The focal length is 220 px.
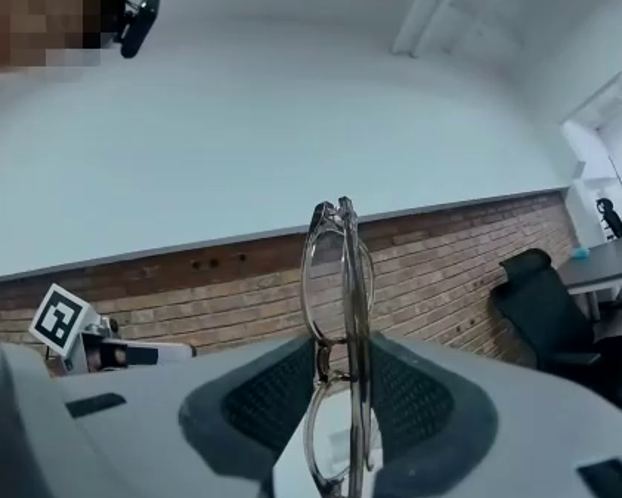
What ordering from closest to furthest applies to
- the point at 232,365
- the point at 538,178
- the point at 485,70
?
the point at 232,365 < the point at 538,178 < the point at 485,70

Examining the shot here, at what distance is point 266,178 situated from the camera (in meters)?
0.877

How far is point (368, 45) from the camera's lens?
126.2 cm

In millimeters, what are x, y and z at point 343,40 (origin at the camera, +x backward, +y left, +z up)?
(-1224, -189, 1521)

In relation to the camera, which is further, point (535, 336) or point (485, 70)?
point (485, 70)

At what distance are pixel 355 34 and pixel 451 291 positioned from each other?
6.468ft

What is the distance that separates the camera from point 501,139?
4.075ft

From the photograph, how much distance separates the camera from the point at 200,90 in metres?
0.934

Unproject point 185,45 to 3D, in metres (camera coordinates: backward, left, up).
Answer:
(-0.992, 0.838, 1.220)

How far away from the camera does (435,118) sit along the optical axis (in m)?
1.149

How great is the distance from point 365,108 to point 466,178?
0.712m

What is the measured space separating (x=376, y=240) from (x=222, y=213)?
0.678 metres

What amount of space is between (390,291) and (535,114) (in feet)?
8.952

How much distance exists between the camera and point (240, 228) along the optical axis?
814 millimetres

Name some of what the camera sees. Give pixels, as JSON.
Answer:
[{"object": "glasses", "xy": [344, 345]}]

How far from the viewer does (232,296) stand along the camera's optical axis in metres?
0.883

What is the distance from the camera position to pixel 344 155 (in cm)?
96.1

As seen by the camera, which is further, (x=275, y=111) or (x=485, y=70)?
(x=485, y=70)
